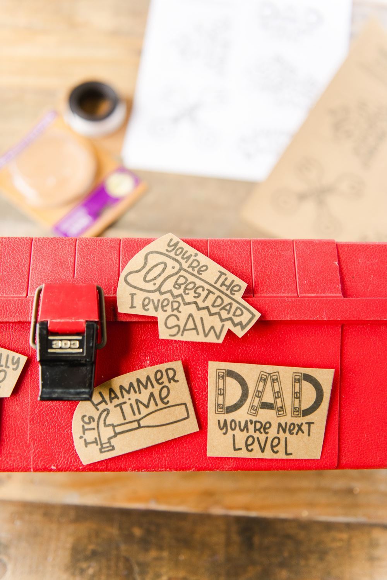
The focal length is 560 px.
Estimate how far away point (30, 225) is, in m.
0.514
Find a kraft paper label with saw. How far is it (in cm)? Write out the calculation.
Position in the image: (184, 293)
Opposite edges: (125, 267), (253, 323)
Size in pixels = √((253 - 125)² + (323 - 267)²) = 140 px
Actual size ≈ 8.6 cm
Depth = focal length · actual size / size in pixels = 560 · 8.6 / 140 = 34.4 cm
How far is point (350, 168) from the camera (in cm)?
51.7
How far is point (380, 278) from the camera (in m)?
0.360
